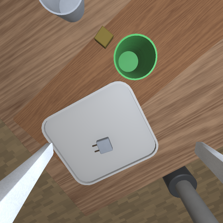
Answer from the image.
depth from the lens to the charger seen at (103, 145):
42 cm
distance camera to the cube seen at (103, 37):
33 cm
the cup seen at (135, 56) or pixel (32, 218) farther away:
Pixel (32, 218)
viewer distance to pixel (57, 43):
37 cm
